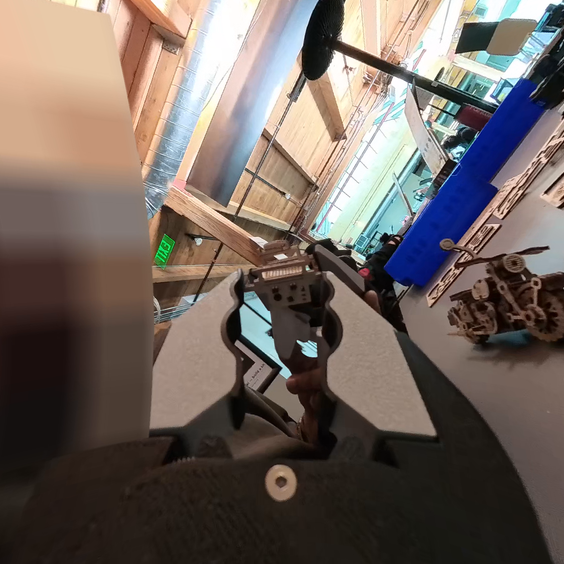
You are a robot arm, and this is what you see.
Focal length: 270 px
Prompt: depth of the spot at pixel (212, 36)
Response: 200.7 cm

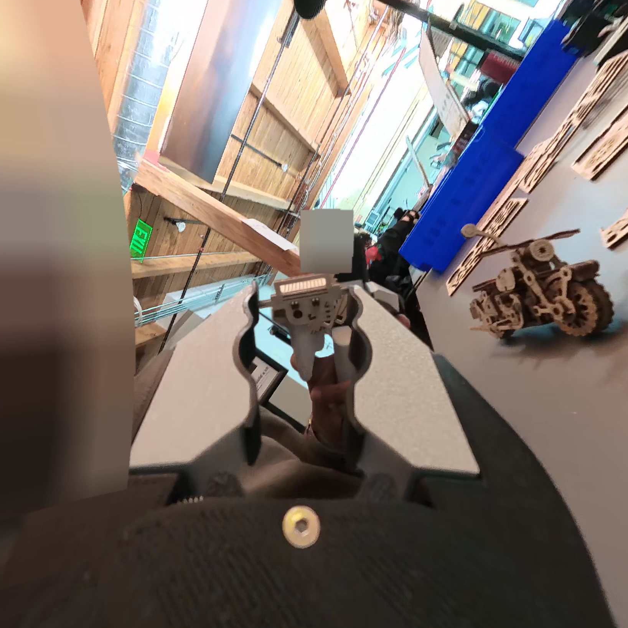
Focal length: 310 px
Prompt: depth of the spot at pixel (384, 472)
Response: 6.9 cm

